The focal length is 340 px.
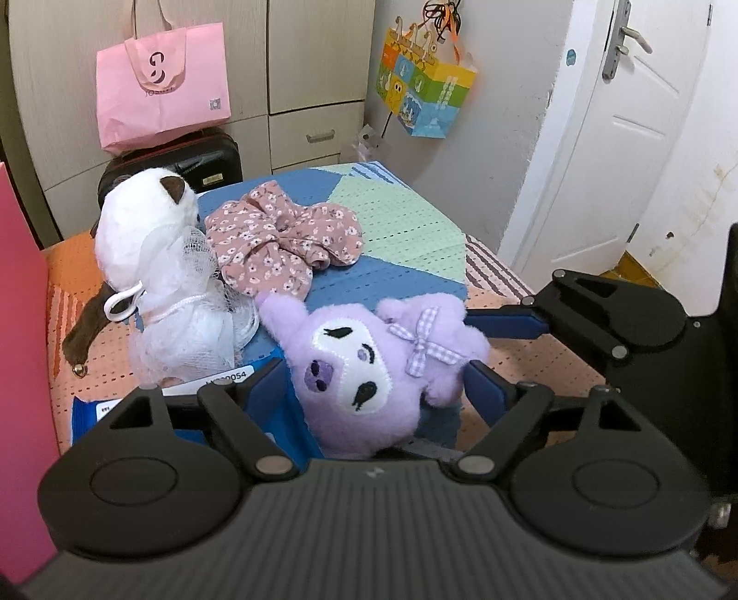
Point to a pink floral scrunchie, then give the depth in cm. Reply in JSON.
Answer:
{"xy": [286, 240], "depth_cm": 19.6}

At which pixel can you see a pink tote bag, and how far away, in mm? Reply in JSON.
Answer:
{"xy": [162, 83], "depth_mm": 553}

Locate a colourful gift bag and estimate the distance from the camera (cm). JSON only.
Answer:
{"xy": [425, 83], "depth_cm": 65.0}

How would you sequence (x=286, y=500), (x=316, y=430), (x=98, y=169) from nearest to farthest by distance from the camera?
(x=286, y=500) < (x=316, y=430) < (x=98, y=169)

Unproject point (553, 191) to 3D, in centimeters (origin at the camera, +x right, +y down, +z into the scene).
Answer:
(43.6, -22.1, 72.5)

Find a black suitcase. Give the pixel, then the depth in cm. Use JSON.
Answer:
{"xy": [203, 162], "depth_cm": 65.2}

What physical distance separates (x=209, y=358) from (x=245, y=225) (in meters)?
0.081

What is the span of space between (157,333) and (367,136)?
1081 millimetres

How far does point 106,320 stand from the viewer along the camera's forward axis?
0.176 meters

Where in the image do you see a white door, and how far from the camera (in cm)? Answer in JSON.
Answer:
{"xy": [614, 139], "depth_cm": 68.4}

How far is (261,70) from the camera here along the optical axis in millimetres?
778

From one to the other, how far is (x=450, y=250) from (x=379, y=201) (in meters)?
0.083

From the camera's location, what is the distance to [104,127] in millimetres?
512

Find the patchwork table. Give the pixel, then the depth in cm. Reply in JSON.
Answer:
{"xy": [406, 222], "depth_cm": 28.8}

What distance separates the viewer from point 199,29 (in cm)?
54.5

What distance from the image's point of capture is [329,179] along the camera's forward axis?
0.331m

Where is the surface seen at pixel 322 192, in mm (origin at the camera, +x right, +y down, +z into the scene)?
(-47, -85, 311)

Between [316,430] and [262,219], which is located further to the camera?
[262,219]

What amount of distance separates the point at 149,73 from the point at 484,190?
829 millimetres

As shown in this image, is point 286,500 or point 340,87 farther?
point 340,87

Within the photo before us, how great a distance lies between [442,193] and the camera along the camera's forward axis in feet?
2.977

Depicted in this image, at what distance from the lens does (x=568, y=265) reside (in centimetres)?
104.3

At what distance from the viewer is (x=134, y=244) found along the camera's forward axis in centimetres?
16.6
